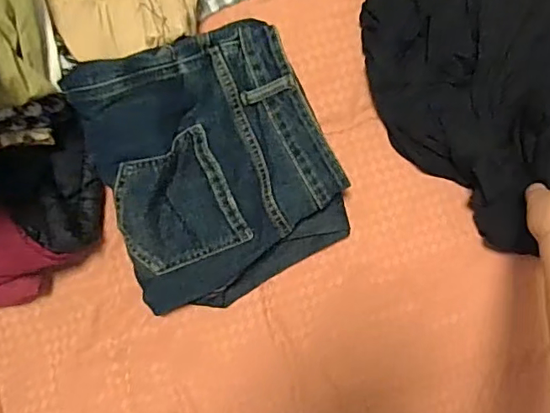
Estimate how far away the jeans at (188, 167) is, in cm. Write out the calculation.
Opposite edges: (162, 45), (256, 288)
True span ~ 27.0 cm
Apparent span = sqrt((256 - 162)**2 + (288 - 45)**2) = 261 px
Focal length ~ 520 px
Depth = focal length * true span / apparent span = 520 * 27.0 / 261 = 53.8 cm
